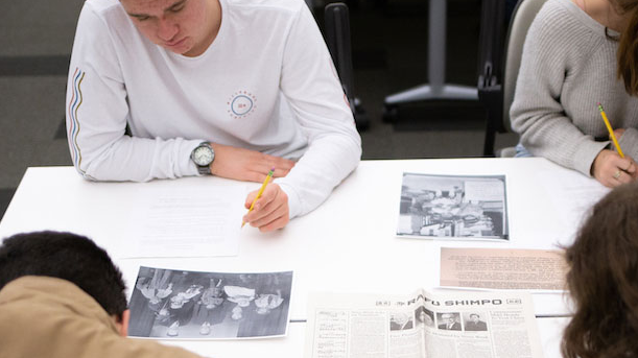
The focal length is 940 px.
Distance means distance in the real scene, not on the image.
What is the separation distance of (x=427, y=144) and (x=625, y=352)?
7.93ft

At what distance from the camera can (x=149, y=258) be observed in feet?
5.19

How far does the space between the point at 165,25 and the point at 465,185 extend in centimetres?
62

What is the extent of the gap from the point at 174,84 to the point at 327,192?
1.31ft

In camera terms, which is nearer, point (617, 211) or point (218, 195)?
point (617, 211)

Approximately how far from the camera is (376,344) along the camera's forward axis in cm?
136

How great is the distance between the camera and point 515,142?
325cm

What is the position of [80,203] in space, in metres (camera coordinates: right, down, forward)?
(-0.44, 0.05, 1.77)

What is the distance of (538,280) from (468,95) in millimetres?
2106

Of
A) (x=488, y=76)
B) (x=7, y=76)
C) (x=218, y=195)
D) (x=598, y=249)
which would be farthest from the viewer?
(x=7, y=76)

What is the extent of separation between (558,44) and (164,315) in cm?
95

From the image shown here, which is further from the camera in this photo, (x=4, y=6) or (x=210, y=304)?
(x=4, y=6)

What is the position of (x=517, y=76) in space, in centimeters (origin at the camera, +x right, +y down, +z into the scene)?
(44, -23, 210)

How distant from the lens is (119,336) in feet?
3.10

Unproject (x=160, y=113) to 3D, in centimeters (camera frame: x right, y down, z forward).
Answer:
(-32, -13, 190)

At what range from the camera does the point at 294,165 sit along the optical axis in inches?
71.0

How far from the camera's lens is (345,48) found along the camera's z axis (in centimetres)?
239

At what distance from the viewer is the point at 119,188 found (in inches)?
71.2

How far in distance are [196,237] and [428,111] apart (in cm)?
207

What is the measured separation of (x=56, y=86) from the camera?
12.7 ft

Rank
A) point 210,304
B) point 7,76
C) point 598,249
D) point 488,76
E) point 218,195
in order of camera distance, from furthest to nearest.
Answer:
point 7,76 → point 488,76 → point 218,195 → point 210,304 → point 598,249

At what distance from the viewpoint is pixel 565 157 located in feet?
5.94
